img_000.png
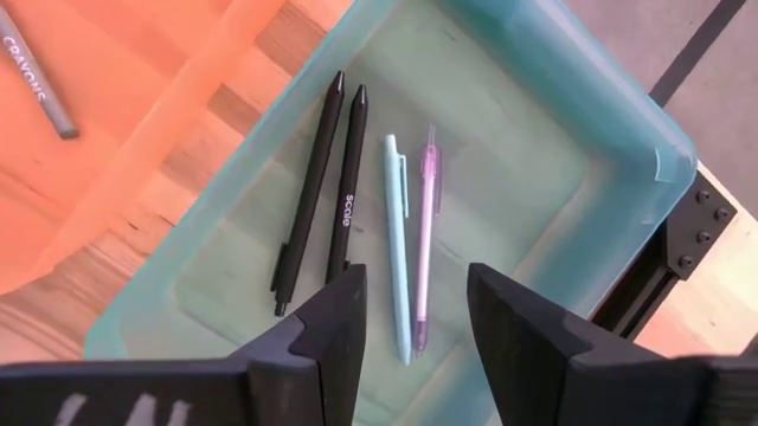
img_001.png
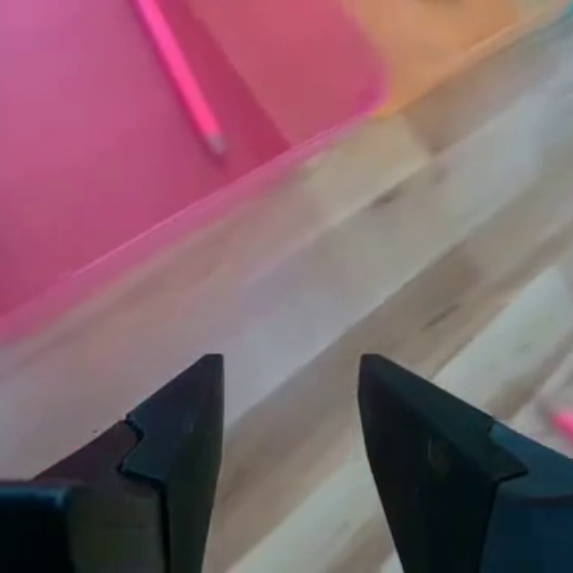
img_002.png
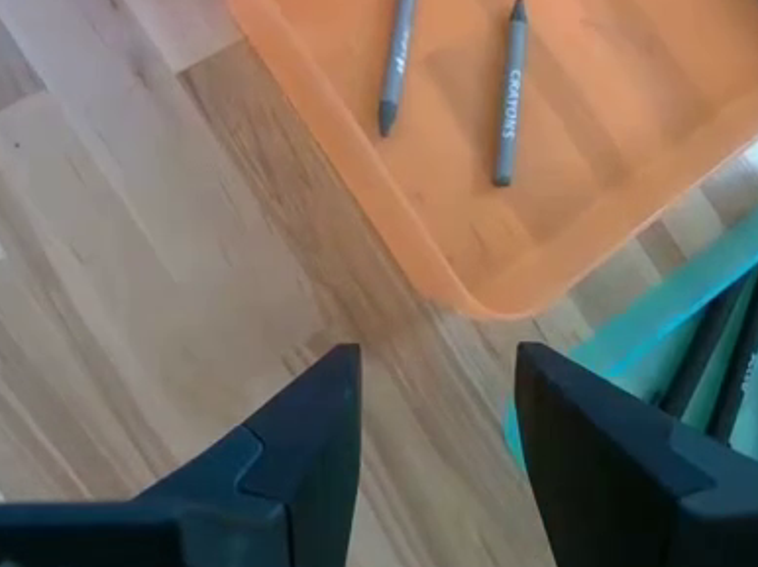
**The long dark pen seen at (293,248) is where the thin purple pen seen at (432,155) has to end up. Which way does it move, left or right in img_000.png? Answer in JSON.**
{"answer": "left"}

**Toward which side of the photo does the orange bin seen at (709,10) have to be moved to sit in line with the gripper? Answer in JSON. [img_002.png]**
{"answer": "left"}

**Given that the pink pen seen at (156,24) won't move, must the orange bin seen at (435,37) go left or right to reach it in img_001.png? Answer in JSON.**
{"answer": "left"}

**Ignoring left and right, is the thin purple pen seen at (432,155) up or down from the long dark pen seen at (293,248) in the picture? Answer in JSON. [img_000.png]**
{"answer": "up"}

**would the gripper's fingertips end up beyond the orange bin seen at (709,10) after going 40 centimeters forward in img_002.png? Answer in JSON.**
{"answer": true}

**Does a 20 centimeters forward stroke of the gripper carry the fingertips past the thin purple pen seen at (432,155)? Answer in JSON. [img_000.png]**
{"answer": true}

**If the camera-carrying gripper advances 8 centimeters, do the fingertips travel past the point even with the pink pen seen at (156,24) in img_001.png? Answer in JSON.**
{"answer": false}

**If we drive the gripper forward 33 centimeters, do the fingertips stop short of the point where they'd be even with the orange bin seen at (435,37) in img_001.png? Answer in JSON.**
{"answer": false}

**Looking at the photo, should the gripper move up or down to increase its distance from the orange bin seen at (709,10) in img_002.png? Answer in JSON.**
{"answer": "down"}

